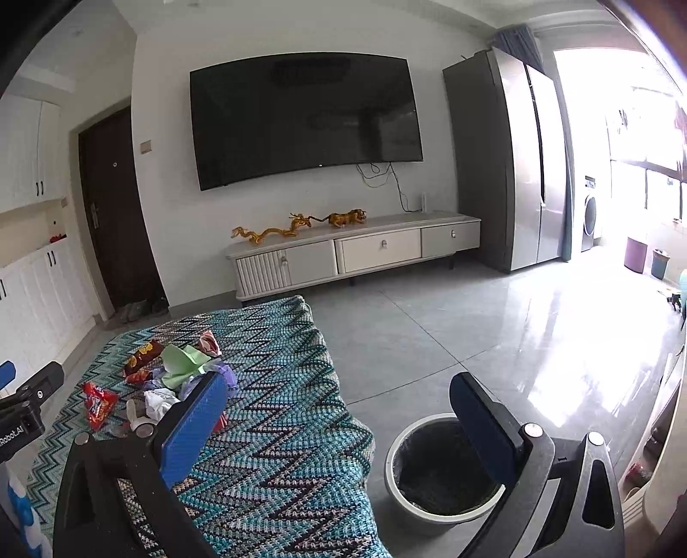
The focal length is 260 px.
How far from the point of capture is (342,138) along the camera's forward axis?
4.902 feet

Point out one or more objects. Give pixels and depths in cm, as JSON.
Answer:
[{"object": "white bin", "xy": [393, 455], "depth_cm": 42.1}, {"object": "grey tiled floor", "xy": [472, 335], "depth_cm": 111.8}]

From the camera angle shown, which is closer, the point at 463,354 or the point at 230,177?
the point at 463,354

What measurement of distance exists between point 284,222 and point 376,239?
603mm

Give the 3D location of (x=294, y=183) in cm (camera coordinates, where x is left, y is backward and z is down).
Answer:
(29.1, -156.9, -74.1)

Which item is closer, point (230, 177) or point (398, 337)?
point (398, 337)

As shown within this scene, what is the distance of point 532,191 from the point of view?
1442mm

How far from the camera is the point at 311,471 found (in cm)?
21.7

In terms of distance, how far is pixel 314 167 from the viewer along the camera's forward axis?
152.9 cm

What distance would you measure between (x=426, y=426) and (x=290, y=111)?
1730mm

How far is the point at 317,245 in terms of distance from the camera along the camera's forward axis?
1500 millimetres

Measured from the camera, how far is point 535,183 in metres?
1.420

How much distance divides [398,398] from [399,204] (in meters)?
1.459

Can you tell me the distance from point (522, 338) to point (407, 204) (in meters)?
1.279

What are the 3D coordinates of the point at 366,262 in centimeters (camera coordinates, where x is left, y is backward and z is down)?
(-16.8, -164.1, -22.4)

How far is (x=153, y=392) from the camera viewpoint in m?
0.248

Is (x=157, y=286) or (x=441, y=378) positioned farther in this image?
(x=157, y=286)

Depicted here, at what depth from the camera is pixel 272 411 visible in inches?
11.83
